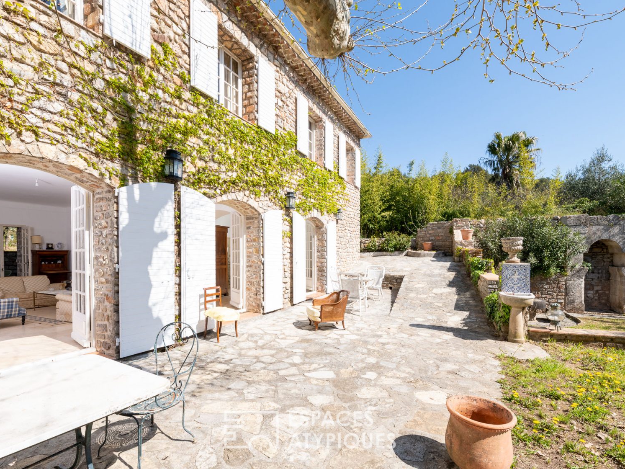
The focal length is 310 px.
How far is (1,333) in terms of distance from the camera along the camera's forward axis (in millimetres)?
5094

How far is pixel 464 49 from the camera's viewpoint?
2.65 meters

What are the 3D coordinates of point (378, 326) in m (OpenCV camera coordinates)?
(1.21, 1.69, 5.76)

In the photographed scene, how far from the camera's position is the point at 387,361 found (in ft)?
13.2

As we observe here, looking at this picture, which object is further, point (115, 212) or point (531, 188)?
point (531, 188)

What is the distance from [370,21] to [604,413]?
406cm

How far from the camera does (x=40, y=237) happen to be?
9.21m

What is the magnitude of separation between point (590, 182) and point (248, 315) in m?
17.6

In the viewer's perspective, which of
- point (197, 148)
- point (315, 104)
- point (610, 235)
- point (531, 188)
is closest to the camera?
point (197, 148)

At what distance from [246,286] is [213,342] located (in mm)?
1922

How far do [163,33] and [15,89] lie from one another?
2167 millimetres

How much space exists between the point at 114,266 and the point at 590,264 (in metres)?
13.6

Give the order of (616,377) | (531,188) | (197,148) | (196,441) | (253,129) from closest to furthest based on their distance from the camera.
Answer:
(196,441) < (616,377) < (197,148) < (253,129) < (531,188)

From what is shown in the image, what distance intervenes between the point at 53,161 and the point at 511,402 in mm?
5110

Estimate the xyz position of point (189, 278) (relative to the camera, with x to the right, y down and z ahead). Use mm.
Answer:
(-1863, 671, 4755)

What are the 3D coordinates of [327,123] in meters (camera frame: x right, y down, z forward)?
(0.45, -3.27, 9.25)

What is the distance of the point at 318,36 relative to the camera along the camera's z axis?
246cm

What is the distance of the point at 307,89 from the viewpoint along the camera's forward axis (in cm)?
816

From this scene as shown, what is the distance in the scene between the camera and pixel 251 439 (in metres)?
2.36

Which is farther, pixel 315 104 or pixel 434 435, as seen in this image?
pixel 315 104

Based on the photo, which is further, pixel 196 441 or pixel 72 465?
pixel 196 441

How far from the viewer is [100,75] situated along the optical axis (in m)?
3.60

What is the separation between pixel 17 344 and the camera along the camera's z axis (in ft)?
14.6
